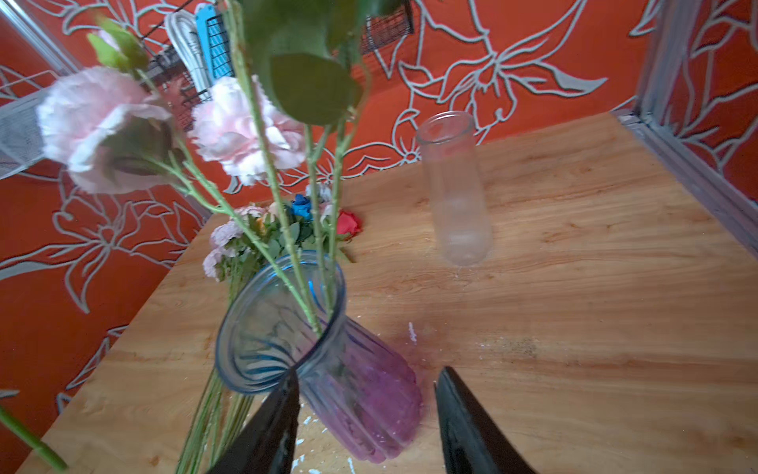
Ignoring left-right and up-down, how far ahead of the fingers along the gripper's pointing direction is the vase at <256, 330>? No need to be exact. 9 centimeters.
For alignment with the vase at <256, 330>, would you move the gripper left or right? Left, that's it.
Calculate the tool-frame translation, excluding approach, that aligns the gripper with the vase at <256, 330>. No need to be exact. It's 9 centimeters to the left and 7 centimeters down in the gripper's frame.
